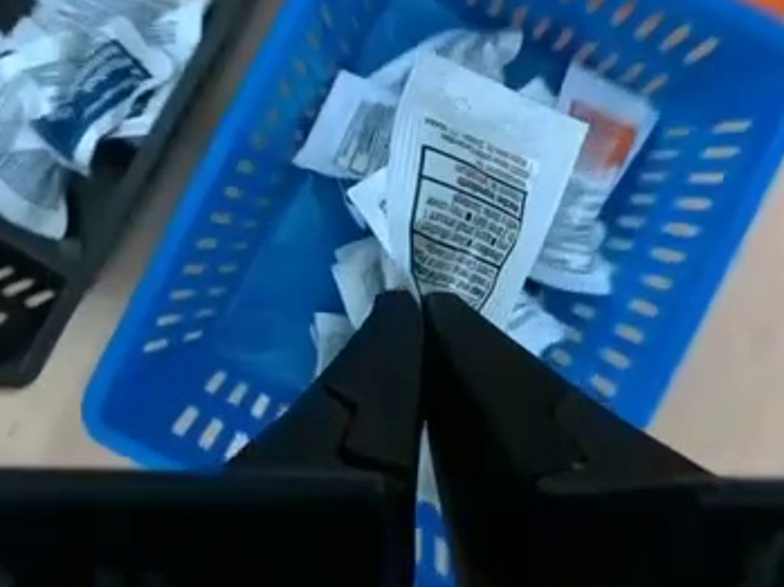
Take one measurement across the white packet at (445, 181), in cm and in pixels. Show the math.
Real size ≈ 4.6 cm
Endpoints: (388, 157), (550, 226)
Apparent size = √((550 − 388)² + (226 − 157)²) = 176 px
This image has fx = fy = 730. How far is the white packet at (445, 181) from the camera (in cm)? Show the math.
Depth = focal length × real size ÷ apparent size = 730 × 4.6 ÷ 176 = 19.1 cm
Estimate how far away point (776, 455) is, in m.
0.210
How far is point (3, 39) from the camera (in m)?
0.212
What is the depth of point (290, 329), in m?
0.211
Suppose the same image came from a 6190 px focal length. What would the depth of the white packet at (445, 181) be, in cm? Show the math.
Depth = focal length × real size ÷ apparent size = 6190 × 4.6 ÷ 176 = 161.8 cm
